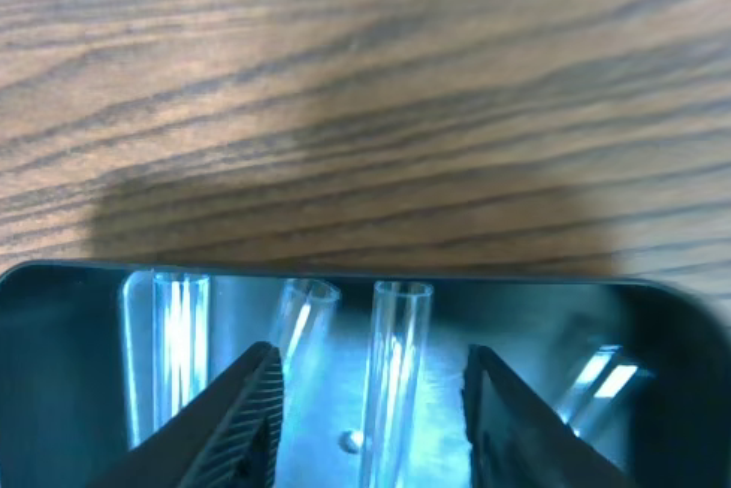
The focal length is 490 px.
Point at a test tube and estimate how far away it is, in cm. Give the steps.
Pixel: (404, 298)
Endpoints: (366, 382), (414, 387)
Size in the image = √((414 - 366)² + (387 - 382)²) = 48 px
True size ≈ 1.5 cm
Depth = focal length × true size / size in the image = 490 × 1.5 / 48 = 15.3 cm
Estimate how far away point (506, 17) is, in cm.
14.0
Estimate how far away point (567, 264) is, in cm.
14.1
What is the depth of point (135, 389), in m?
0.170
